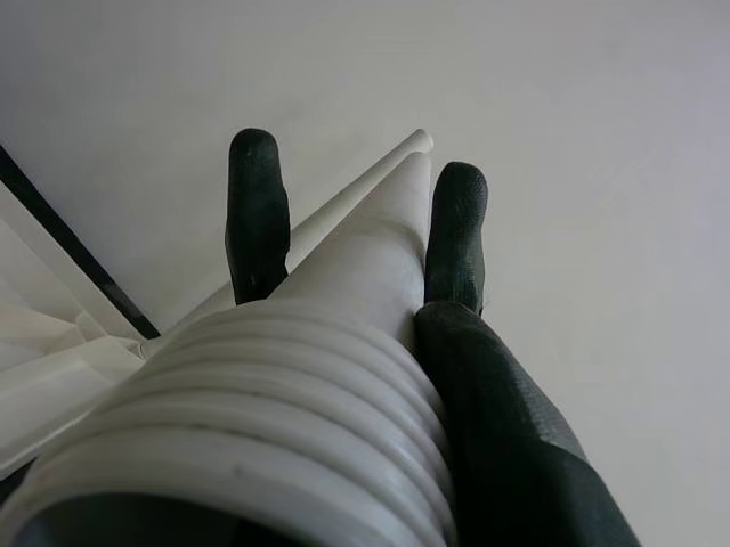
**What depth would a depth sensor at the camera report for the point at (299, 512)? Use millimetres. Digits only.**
49

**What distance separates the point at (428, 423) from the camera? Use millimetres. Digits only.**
68

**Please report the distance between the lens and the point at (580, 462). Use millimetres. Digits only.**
63

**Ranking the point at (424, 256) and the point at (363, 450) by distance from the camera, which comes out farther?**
point at (424, 256)

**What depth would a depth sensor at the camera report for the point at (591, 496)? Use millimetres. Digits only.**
60

